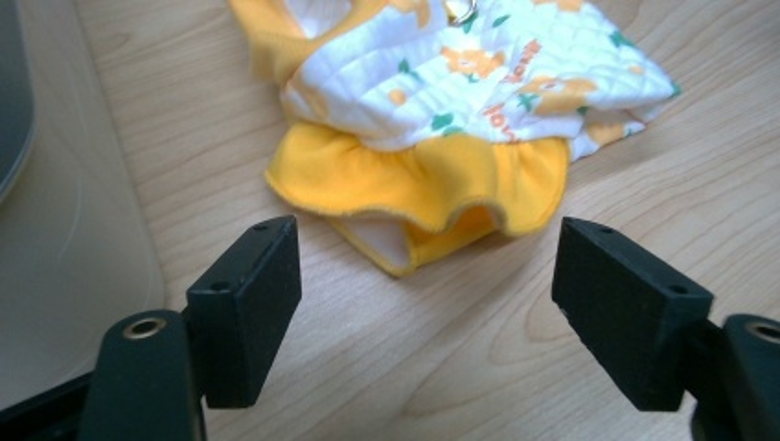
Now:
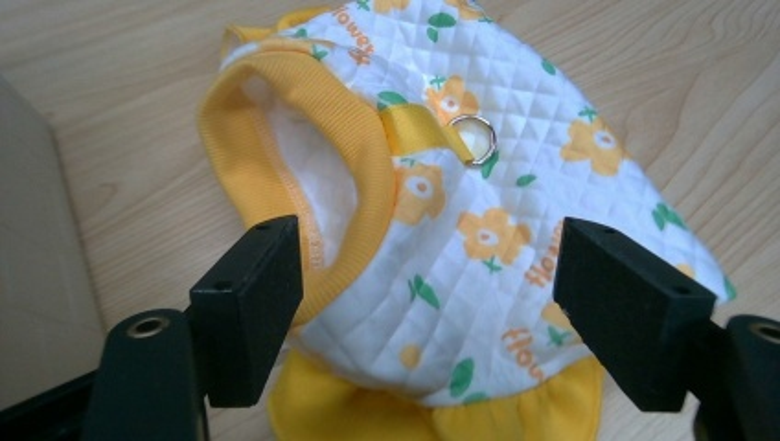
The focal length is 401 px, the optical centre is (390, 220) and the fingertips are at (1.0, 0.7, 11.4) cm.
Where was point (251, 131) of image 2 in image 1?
out of view
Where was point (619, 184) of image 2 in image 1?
[580, 18]
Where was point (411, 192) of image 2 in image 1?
out of view
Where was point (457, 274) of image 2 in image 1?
[440, 77]
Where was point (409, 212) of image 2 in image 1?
[400, 4]
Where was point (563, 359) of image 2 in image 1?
[533, 131]
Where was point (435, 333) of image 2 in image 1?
[419, 93]
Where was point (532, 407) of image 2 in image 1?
[504, 158]
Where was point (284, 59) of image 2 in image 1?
out of view
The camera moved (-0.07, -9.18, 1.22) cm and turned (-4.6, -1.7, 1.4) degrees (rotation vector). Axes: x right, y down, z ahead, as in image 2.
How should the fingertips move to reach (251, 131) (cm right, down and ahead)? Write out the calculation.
In image 1: out of view, so can't triangulate
Depth ≈ 16.4 cm
Right of the camera = (x − centre x) × depth / focal length = (251 − 390) × 16.4 / 401 = -5.7 cm
Down from the camera = (y − centre y) × depth / focal length = (131 − 220) × 16.4 / 401 = -3.6 cm
From the fingertips = (right, down, depth) − fingertips = (-5.7, -3.6, 16.4) − (1.0, 0.7, 11.4) = (-6.7, -4.3, 5.0) cm
Would the fingertips close on that exact spot? no
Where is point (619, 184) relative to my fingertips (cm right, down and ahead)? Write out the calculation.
In image 1: (580, 18)
Lens distortion: small
With the camera's turn undone = (580, 18) rotated by (4.6, 1.7, -1.4) degrees = (598, -33)
Shift in y = -33 − 184 = -217 px
Pixels from centre = -33 − 220 = -253 px
Depth = (focal length × move down − pixels from centre × move ahead) / shift = (401 × (-9.18) − (-253) × 1.22) / (-217) = (-3681.18 − (-308.66)) / (-217) = -3372.52 / (-217) = 15.5 cm
Right of the camera = (x − centre x) × depth / focal length = (619 − 390) × 15.5 / 401 = 8.9 cm
Down from the camera = (y − centre y) × depth / focal length = (184 − 220) × 15.5 / 401 = -1.4 cm
From the fingertips = (right, down, depth) − fingertips = (8.9, -1.4, 15.5) − (1.0, 0.7, 11.4) = (7.9, -2.1, 4.1) cm
Would the fingertips close on that exact spot? no
